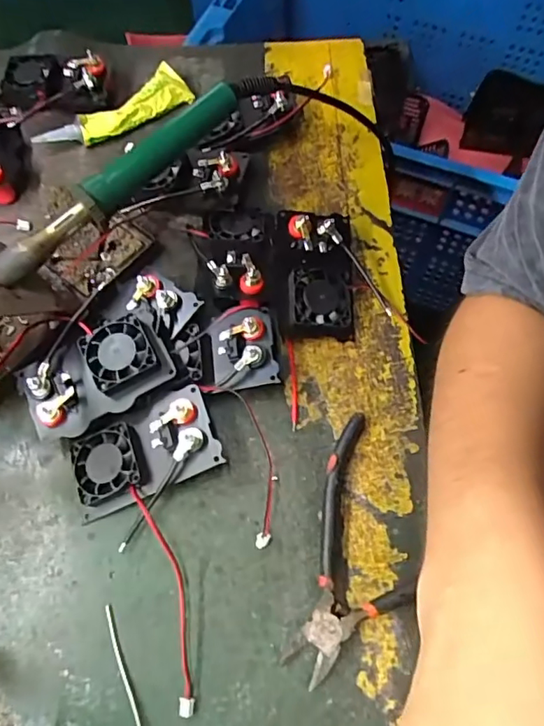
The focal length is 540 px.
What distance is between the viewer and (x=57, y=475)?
0.336 m

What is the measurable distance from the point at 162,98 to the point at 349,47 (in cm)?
18.0

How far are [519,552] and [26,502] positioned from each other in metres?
0.280

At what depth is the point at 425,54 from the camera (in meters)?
0.852

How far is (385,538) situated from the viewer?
32.0 centimetres

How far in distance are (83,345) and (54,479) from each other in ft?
0.283

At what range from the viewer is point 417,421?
347 millimetres

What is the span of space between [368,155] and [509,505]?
32.5 centimetres

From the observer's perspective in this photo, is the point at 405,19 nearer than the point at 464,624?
No

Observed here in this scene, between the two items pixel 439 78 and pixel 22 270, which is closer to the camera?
pixel 22 270

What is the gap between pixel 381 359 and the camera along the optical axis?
365 millimetres

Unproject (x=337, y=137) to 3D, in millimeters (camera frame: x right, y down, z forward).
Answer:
(54, -187, 444)

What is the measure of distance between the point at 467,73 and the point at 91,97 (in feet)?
2.235

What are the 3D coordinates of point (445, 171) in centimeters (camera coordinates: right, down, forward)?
(18.9, -21.0, 58.5)

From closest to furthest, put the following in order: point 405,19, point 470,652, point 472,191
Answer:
point 470,652 → point 472,191 → point 405,19

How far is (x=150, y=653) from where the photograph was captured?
29.5cm

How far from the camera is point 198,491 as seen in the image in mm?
332

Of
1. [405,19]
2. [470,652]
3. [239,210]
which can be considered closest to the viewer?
[470,652]

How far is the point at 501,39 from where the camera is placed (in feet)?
2.669

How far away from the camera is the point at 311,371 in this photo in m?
0.364

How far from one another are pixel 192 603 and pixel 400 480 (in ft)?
0.471

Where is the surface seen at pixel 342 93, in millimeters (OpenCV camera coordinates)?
(61, -231, 459)

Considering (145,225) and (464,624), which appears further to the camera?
(145,225)
